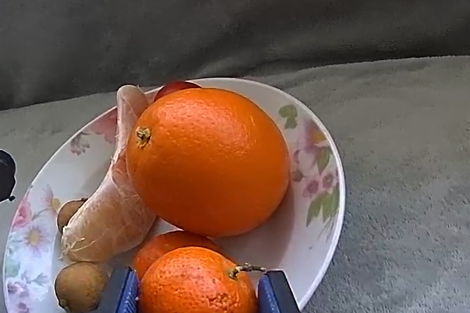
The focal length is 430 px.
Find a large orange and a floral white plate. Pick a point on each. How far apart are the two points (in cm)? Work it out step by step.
Large orange: pixel (208, 155), depth: about 15.9 cm
Floral white plate: pixel (297, 243), depth: about 17.3 cm
Gap in the image plane: about 5.2 cm
Depth gap = 17.3 - 15.9 = 1.4 cm
Distance = sqrt(gap in the image plane^2 + depth gap^2) = sqrt(5.2^2 + 1.4^2) = 5.4 cm
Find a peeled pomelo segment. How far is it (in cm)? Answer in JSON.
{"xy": [114, 221], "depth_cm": 20.6}
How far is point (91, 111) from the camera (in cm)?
33.2
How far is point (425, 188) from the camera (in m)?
0.184
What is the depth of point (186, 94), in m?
0.173
